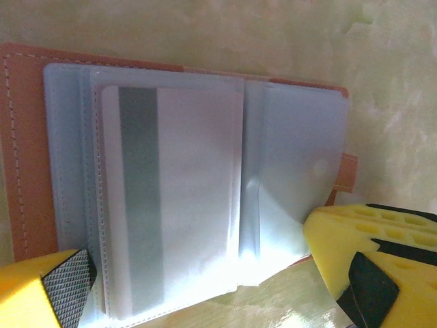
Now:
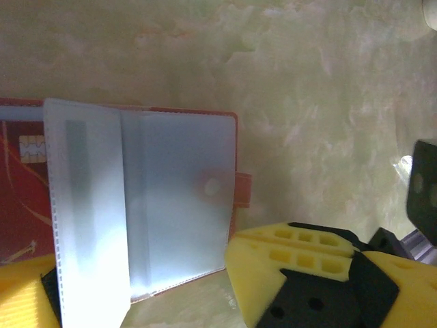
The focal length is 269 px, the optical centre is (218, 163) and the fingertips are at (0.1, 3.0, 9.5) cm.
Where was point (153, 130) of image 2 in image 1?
[273, 103]
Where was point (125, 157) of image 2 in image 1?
[245, 131]
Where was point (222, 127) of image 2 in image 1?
[335, 104]
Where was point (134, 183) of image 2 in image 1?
[252, 159]
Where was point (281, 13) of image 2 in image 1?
out of view
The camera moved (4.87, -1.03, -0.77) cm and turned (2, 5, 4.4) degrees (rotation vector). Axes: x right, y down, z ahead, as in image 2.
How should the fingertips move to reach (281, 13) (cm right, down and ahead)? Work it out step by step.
In image 1: out of view, so can't triangulate
Depth: about 19.2 cm
Right of the camera = (x - centre x) * depth / focal length = (281 - 218) * 19.2 / 269 = 4.5 cm
Down from the camera = (y - centre y) * depth / focal length = (13 - 163) * 19.2 / 269 = -10.7 cm
Offset = (right, down, depth) - fingertips = (4.5, -10.7, 19.2) - (0.1, 3.0, 9.5) = (4.4, -13.7, 9.7) cm
Is that point where the fingertips would close? no
